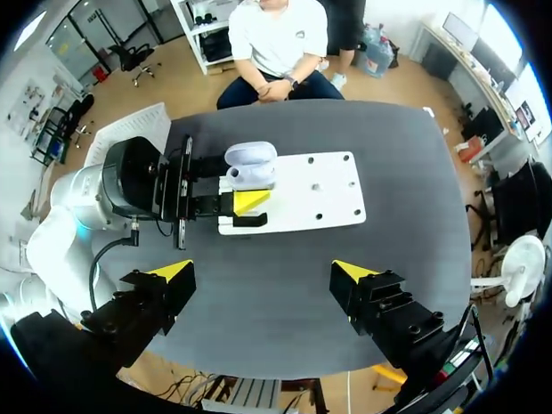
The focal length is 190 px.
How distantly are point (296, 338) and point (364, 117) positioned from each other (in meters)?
0.55

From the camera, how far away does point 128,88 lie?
67.47 inches

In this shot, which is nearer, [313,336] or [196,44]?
[313,336]

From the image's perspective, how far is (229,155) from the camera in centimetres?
17.1

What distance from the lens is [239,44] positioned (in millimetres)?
627

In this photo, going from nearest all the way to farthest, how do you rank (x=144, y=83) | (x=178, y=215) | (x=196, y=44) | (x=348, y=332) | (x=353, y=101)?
(x=178, y=215) → (x=348, y=332) → (x=353, y=101) → (x=196, y=44) → (x=144, y=83)

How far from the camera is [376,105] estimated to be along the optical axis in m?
0.43

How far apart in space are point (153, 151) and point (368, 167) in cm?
40.6

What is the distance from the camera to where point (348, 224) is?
0.35 meters

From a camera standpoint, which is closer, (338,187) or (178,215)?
(178,215)

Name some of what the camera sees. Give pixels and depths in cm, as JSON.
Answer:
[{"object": "case", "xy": [251, 163], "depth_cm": 17.6}]

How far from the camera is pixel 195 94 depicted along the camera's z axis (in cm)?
148.7

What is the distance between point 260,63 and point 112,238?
1006 mm

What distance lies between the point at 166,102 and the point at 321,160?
1.92 meters

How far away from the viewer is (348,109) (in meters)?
0.43

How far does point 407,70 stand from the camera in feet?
4.74

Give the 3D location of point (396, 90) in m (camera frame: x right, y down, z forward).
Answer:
(1.253, -1.168, 1.355)

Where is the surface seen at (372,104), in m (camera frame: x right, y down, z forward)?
(0.283, -0.291, 0.434)
